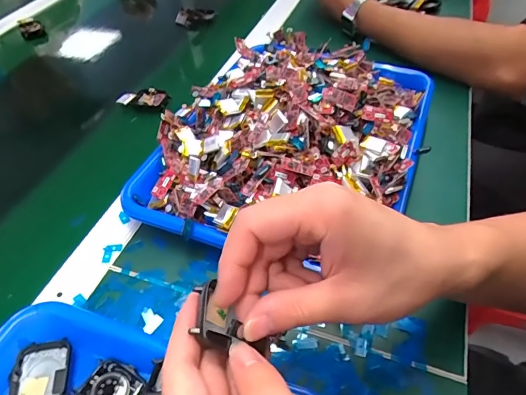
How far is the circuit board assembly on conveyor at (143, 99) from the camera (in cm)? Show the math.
Opposite edges: (117, 98), (170, 97)
Physical size ~ 7.1 cm
Size in the image = sqrt((170 - 117)**2 + (98 - 97)**2) = 53 px
Focal length ~ 400 px
Distance = focal length * physical size / size in the image = 400 * 7.1 / 53 = 53.6 cm
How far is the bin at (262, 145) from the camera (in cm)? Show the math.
Opposite edges: (125, 183), (413, 181)
Physical size ~ 30.9 cm
Size in the image = sqrt((413 - 125)**2 + (183 - 181)**2) = 288 px
Distance = focal length * physical size / size in the image = 400 * 30.9 / 288 = 42.9 cm
